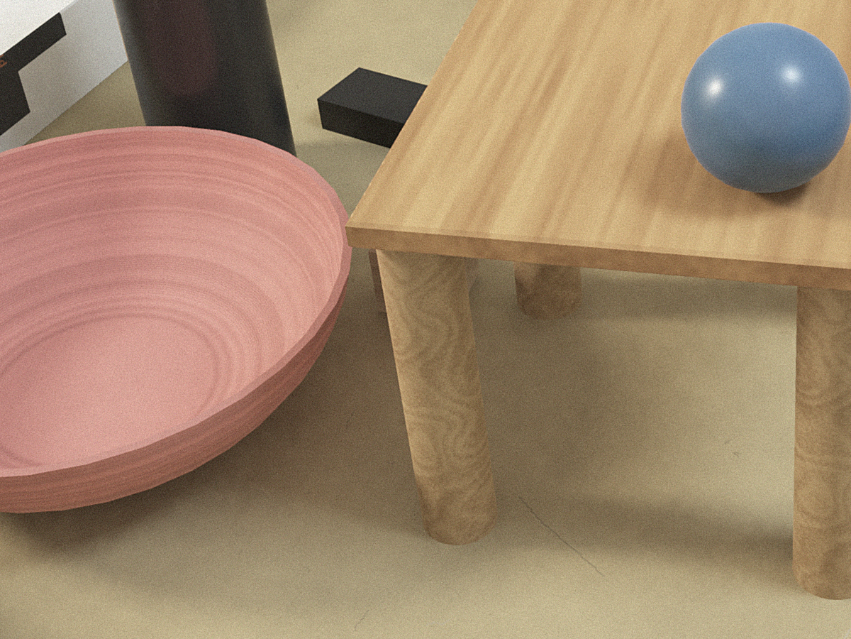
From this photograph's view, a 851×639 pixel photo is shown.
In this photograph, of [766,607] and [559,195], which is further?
[766,607]

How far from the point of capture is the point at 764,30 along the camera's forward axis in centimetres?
38.7

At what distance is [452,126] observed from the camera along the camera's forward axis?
1.469ft

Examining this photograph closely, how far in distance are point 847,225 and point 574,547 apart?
5.26 inches

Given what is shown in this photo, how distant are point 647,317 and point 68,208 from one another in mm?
209

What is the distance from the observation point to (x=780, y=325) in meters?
0.54

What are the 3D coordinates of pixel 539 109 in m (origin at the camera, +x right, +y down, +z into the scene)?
(0.030, -0.056, 0.449)

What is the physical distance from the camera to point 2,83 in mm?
674

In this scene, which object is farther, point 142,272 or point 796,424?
point 142,272

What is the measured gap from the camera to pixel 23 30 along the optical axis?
0.69 meters

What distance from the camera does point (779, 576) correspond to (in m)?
0.46

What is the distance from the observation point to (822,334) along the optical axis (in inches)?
15.64

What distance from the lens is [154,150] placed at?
596 mm

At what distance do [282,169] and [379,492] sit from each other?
0.13m

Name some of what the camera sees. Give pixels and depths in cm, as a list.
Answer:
- ball (766, 107): 37.9 cm

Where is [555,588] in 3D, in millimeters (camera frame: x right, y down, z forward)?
(36, 74, 465)

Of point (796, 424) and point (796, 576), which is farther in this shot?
point (796, 576)

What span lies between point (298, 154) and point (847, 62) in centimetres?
26.8
